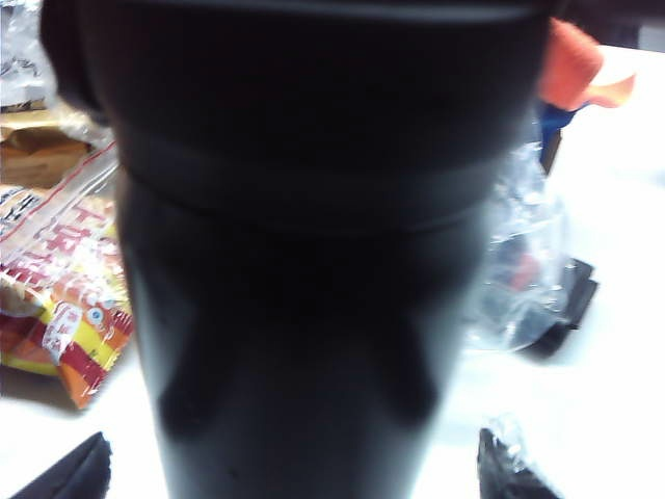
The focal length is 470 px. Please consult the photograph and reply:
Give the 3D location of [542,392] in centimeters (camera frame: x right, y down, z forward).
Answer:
(11.3, 8.0, 26.3)

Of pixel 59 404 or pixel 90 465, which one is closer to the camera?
pixel 90 465

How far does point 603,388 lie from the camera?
27.0 cm

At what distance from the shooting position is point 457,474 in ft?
0.716

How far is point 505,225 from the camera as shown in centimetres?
23.2

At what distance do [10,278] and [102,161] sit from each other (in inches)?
2.96

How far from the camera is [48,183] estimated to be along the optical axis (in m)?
0.367

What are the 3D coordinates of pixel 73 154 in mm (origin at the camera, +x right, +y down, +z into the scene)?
(-203, -72, 364)

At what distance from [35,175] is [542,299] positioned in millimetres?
362

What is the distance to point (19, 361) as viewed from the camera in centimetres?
22.5

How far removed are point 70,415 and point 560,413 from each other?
246mm

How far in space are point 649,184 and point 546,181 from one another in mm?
369

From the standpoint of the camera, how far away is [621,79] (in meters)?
0.382

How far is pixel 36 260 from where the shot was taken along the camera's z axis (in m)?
0.239

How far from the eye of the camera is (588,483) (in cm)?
21.6

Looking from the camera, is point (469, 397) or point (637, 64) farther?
point (637, 64)

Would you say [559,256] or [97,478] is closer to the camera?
[97,478]
